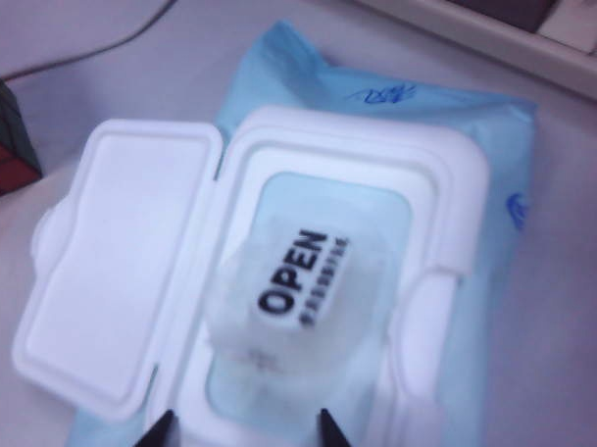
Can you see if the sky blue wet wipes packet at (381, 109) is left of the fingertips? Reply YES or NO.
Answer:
NO
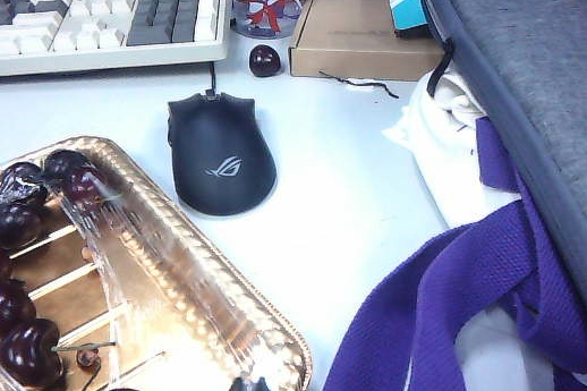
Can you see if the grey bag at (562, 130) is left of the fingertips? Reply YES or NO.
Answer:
NO
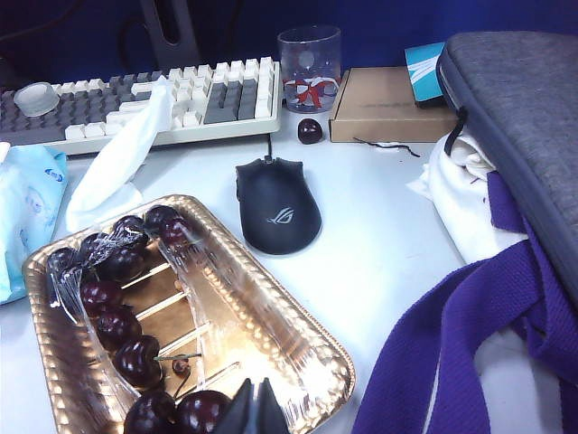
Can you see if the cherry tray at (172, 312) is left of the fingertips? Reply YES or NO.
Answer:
YES
